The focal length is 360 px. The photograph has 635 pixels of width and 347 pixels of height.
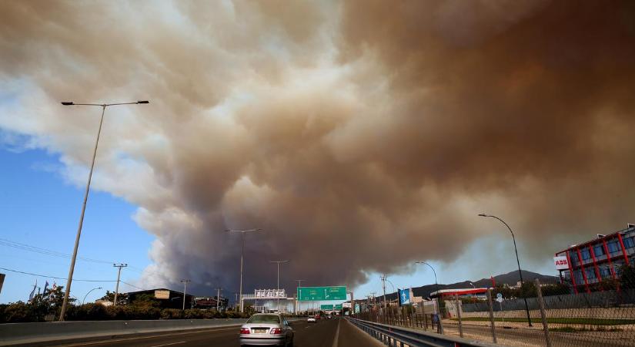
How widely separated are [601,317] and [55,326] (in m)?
21.5

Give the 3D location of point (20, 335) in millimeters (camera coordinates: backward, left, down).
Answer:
(-15133, 12457, 6793)

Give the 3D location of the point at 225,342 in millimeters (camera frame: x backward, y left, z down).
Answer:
(-18141, 4642, 8492)

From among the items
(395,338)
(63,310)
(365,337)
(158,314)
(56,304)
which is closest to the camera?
(395,338)

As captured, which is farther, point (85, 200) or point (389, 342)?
point (85, 200)

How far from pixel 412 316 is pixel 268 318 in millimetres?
8688

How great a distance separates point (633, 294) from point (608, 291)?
423mm

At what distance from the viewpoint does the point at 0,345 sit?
13.6 m

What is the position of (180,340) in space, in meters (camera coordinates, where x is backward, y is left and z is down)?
(-19.31, 7.33, 8.92)

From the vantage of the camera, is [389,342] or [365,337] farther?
[365,337]

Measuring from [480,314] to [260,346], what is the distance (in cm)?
6388

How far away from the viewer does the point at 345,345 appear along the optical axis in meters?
19.9

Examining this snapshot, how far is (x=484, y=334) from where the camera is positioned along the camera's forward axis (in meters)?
28.3

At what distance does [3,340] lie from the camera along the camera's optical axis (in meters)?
14.2

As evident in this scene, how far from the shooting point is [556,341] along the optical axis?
16578 mm

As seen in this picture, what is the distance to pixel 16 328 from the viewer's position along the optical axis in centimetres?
1507

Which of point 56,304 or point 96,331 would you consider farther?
point 56,304

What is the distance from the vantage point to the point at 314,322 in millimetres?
76500

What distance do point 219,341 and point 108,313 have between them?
18.6 metres

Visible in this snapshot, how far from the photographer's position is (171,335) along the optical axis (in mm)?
25328

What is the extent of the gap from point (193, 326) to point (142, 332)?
11.4m

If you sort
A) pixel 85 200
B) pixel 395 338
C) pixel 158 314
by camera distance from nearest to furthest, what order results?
pixel 395 338 → pixel 85 200 → pixel 158 314

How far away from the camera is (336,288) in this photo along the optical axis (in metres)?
79.4
